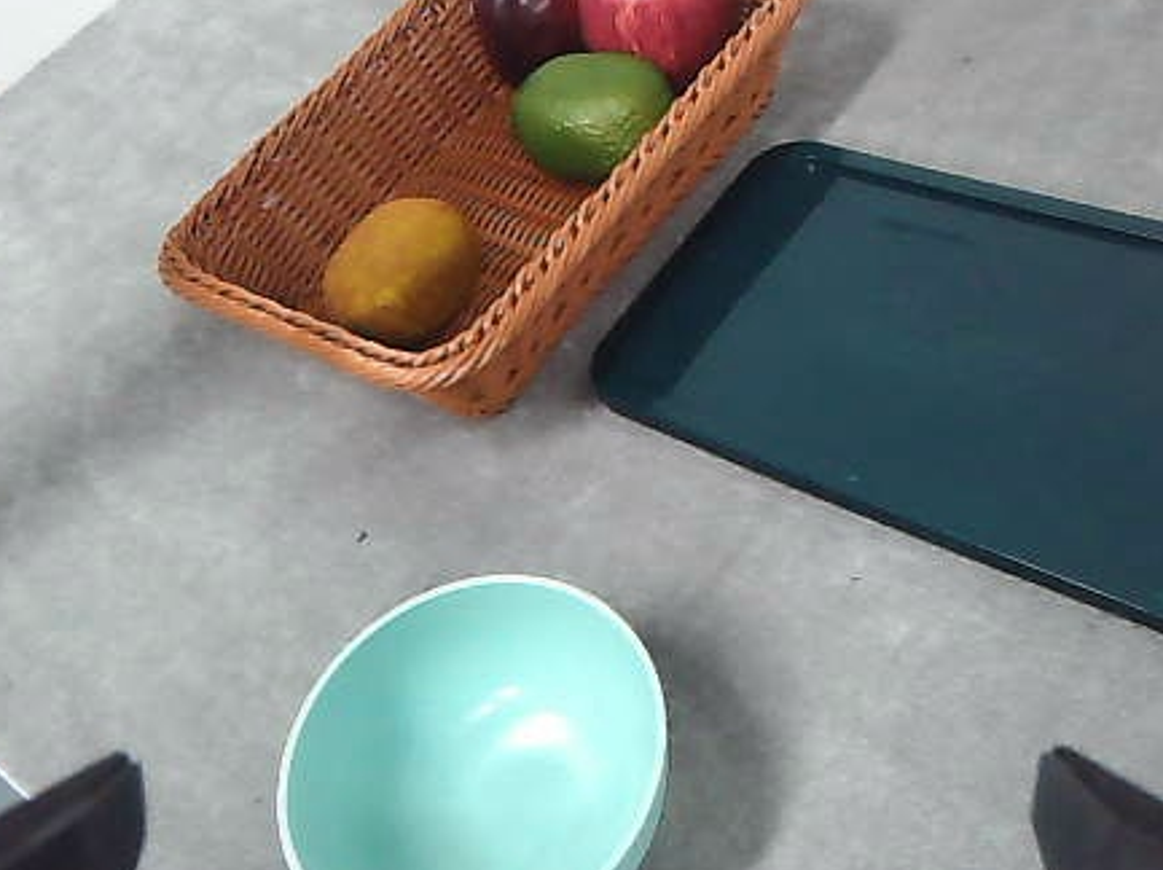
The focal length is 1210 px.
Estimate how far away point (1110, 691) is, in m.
0.37
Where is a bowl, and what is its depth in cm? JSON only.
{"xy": [476, 769], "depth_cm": 40.4}
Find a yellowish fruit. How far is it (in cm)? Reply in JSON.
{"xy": [406, 267], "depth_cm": 49.9}
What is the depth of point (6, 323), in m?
0.64
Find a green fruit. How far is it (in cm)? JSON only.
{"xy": [592, 111], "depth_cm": 51.4}
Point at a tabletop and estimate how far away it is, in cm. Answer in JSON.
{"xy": [111, 473], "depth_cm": 54.8}
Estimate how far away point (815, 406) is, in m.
0.46
